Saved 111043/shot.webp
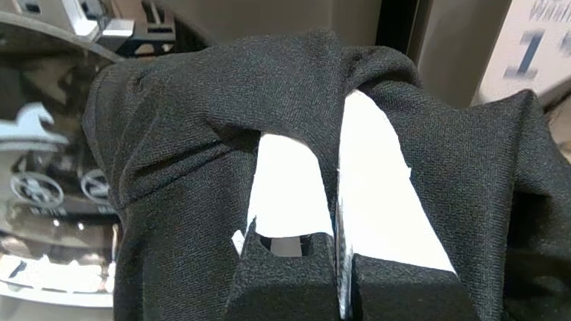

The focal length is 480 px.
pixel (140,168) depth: 0.138 m.
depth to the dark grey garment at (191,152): 0.136 m.
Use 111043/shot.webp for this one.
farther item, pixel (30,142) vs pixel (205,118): Pixel (30,142).
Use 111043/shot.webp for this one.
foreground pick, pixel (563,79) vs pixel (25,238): Pixel (563,79).
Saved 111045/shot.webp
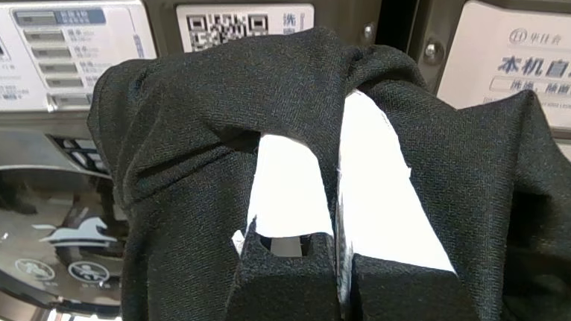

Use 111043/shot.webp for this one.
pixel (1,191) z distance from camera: 0.525 m.
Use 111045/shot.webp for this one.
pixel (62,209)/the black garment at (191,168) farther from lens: Pixel (62,209).
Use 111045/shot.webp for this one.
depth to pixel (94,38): 0.352 m.
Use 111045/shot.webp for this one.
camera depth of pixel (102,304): 0.743 m.
